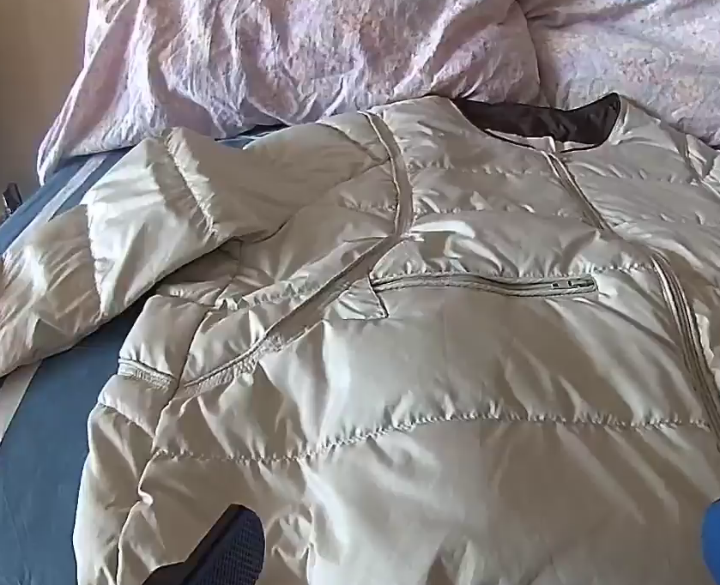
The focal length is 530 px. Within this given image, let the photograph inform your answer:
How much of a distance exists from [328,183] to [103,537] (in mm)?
310

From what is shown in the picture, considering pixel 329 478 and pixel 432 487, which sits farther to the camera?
pixel 329 478

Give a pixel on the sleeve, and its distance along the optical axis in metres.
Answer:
(32, 304), 0.328 metres

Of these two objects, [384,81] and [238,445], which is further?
[384,81]

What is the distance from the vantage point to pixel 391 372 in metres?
0.218

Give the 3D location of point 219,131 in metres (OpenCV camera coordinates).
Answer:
(-0.174, -0.192, 0.599)

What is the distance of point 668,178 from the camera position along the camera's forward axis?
43.2 cm

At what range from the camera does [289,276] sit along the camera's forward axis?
1.049 feet

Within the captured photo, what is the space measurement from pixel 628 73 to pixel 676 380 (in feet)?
1.464

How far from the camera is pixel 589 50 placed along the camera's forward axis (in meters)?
0.521

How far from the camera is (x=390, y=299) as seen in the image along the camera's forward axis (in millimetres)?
264

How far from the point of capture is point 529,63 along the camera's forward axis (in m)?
0.532

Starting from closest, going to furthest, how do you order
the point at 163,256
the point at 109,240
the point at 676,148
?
the point at 163,256 < the point at 109,240 < the point at 676,148

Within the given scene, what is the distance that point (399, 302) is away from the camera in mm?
260

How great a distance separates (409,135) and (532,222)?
222 mm

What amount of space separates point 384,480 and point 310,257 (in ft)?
0.584

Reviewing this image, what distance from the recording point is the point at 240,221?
1.131 ft

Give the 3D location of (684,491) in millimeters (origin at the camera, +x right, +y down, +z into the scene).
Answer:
(122, 76, 164)

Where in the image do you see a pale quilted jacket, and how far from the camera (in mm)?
[486,362], 216 mm
